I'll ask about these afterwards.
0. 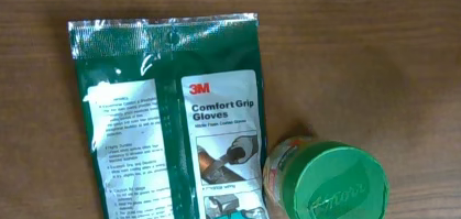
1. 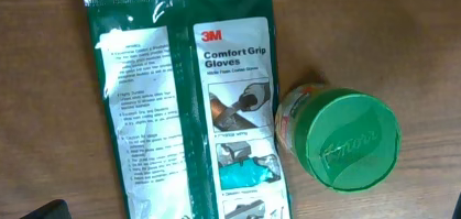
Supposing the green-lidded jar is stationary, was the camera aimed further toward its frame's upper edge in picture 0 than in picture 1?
yes
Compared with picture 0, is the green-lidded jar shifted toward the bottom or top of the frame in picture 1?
top
